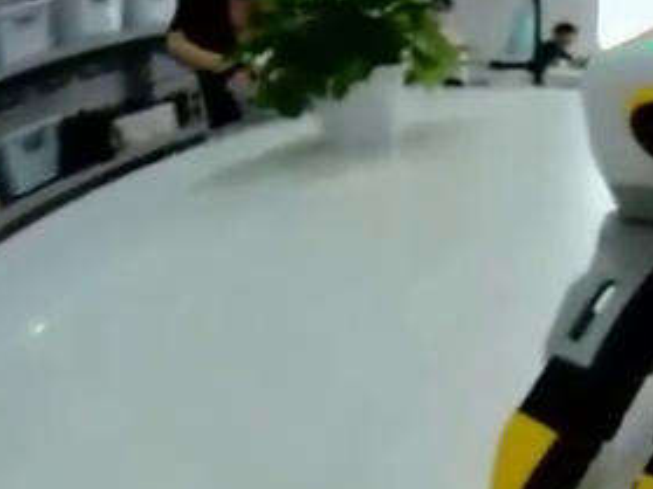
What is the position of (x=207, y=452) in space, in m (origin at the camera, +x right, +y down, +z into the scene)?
(-0.058, 0.087, 0.205)

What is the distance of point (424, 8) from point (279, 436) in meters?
0.692

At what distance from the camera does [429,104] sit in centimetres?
125.0

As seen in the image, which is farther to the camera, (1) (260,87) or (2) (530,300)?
(1) (260,87)

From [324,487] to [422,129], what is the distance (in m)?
0.786

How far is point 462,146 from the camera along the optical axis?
0.699 metres

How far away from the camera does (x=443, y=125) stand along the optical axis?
2.967 ft

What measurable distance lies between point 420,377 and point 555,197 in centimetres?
29.8

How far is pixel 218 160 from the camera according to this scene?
36.84 inches

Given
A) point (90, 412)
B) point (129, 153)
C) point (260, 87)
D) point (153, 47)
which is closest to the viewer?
point (90, 412)

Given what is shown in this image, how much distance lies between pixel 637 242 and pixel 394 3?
660mm

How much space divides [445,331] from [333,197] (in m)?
0.301

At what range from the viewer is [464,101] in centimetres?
125.3

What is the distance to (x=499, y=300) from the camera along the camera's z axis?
275mm

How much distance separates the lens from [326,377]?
23.8 centimetres

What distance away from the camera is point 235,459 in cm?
19.7

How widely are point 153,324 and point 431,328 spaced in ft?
0.650

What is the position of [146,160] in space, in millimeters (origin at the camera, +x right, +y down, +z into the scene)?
(-954, -466, 2464)

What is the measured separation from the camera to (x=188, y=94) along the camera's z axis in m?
2.780

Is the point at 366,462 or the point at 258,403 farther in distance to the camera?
the point at 258,403

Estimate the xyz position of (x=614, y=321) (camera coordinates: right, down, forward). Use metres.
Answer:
(0.089, 0.022, 0.135)

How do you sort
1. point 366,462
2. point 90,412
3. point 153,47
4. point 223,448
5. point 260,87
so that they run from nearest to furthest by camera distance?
point 366,462
point 223,448
point 90,412
point 260,87
point 153,47
